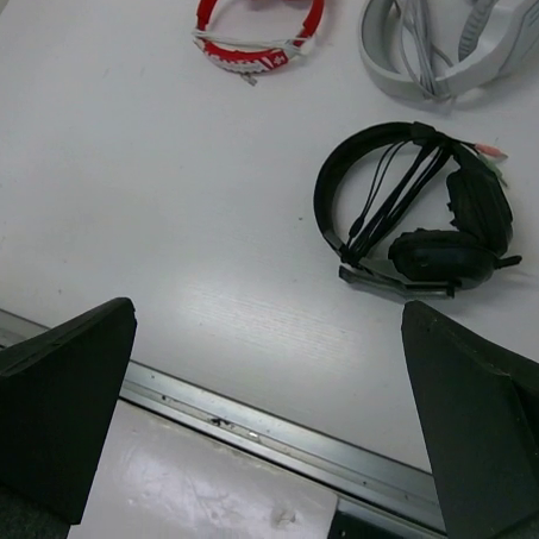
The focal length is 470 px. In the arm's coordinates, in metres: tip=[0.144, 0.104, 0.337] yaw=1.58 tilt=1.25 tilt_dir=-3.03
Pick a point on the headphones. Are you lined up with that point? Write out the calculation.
Headphones: at (436, 262)
Where the gripper would land, going straight down: (381, 388)
Error right in the image ~ 0.060 m
Error up in the image ~ 0.099 m
Image right, in the arm's axes = (cos(yaw), sin(yaw)) = (cos(1.58), sin(1.58)) = (-0.009, 1.000)
Image up, in the arm's axes = (-sin(yaw), cos(yaw)) = (-1.000, -0.009)
Move = error right * image right + error up * image up = 0.060 * (-0.009, 1.000) + 0.099 * (-1.000, -0.009) = (-0.100, 0.059) m
New position = tip + move = (0.144, 0.104) + (-0.100, 0.059) = (0.044, 0.163) m
Length of the move = sqrt((-0.100)**2 + 0.059**2) = 0.116 m
Lined up (within 0.02 m)? 0.116 >= 0.02, so no
